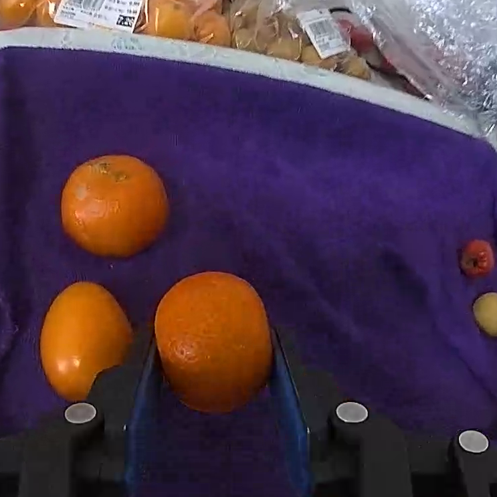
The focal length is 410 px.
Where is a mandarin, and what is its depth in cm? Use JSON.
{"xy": [114, 205], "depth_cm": 14.4}
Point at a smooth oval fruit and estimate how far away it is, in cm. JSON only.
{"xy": [84, 342], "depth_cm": 11.6}
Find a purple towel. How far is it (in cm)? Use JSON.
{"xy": [288, 168], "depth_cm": 21.4}
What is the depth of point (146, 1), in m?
0.23
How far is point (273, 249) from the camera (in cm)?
18.0
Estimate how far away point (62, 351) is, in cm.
11.4
